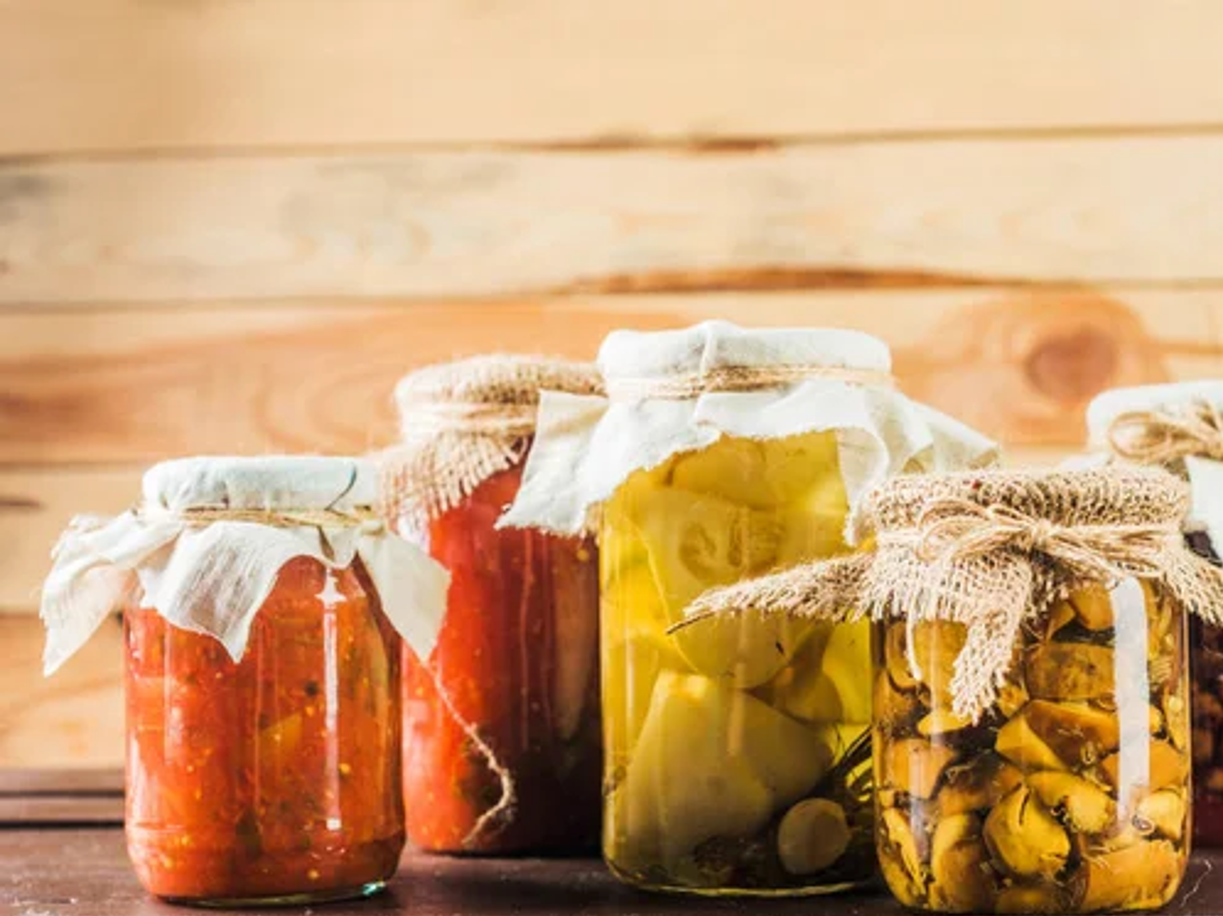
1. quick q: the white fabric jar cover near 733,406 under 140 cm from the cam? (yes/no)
yes
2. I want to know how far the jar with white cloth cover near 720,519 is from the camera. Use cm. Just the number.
78
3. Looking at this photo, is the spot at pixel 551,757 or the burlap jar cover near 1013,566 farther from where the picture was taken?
spot at pixel 551,757
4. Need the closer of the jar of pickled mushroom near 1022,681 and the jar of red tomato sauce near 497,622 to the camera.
jar of pickled mushroom
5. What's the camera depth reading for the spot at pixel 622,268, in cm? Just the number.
116
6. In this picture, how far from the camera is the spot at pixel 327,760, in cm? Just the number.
77
